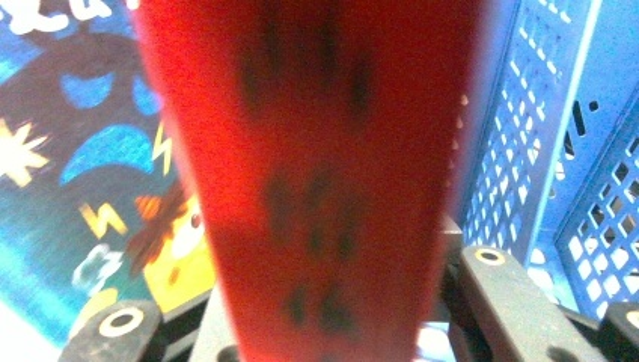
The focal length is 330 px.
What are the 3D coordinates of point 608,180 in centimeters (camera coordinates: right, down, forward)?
(20.0, -0.2, 22.4)

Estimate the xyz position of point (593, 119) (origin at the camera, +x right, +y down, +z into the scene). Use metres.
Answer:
(0.189, -0.043, 0.223)

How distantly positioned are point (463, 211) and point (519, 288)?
238 millimetres

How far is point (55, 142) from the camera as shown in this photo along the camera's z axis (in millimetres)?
97

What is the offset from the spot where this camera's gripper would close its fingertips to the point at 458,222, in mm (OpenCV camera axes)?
(117, 28, 180)

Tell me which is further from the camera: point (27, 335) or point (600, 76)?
point (600, 76)

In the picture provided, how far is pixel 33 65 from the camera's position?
9.0 cm

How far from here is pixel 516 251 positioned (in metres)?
0.152

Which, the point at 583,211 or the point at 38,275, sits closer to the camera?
the point at 38,275

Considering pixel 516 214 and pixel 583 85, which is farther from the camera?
pixel 583 85

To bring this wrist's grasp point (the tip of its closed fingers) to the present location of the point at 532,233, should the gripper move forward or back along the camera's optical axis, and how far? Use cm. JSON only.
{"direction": "forward", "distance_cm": 2.4}

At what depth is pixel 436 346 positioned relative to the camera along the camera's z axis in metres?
0.229

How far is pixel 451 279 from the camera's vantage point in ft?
0.251

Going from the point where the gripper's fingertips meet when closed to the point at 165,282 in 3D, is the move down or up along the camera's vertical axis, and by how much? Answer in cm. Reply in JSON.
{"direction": "down", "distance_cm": 3.7}

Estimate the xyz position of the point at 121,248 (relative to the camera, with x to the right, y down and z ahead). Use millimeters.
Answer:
(-75, 25, 123)

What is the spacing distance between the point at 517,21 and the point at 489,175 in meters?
0.094

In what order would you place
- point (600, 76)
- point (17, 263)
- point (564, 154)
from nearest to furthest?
point (17, 263), point (600, 76), point (564, 154)

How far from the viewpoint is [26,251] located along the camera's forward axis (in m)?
0.094

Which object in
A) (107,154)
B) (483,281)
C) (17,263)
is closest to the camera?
(483,281)

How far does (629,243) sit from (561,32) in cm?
14.9

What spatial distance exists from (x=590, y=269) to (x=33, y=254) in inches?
12.40

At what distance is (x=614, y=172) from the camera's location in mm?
220

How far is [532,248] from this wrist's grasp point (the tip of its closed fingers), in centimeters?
8.8

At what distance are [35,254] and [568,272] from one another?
0.333 m

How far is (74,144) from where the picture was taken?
103mm

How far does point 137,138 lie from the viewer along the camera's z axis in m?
0.125

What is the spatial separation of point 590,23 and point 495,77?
0.372ft
